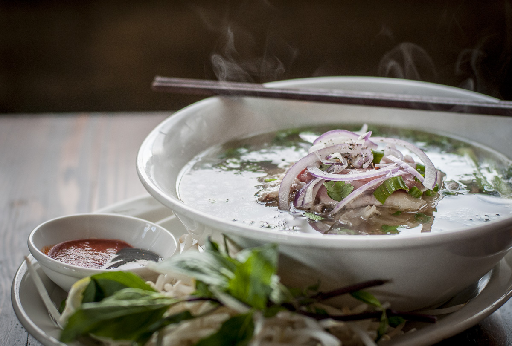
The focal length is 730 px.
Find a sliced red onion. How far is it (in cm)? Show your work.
Location: (350, 177)
Edge pixels: (311, 174), (396, 170)
Apparent size = sqrt((396 - 311)^2 + (174 - 170)^2) = 85 px
True size: about 5.0 cm
Distance = focal length * true size / apparent size = 730 * 5.0 / 85 = 42.9 cm
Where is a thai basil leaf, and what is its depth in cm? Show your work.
Location: (117, 315)
Edge pixels: (62, 330), (177, 300)
Apparent size = sqrt((177 - 62)^2 + (330 - 300)^2) = 119 px
True size: about 5.3 cm
Distance = focal length * true size / apparent size = 730 * 5.3 / 119 = 32.5 cm
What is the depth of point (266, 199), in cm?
44.4
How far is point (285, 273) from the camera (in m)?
0.364
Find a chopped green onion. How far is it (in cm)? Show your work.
Location: (389, 188)
Edge pixels: (375, 197), (402, 180)
Apparent size = sqrt((402 - 375)^2 + (197 - 180)^2) = 32 px
True size: about 1.9 cm
Distance = focal length * true size / apparent size = 730 * 1.9 / 32 = 43.3 cm
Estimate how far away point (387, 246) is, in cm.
33.6
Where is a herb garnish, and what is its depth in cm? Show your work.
Location: (338, 189)
Edge pixels: (323, 185), (351, 190)
Apparent size = sqrt((351 - 323)^2 + (190 - 185)^2) = 28 px
True size: about 1.7 cm
Distance = focal length * true size / apparent size = 730 * 1.7 / 28 = 44.3 cm
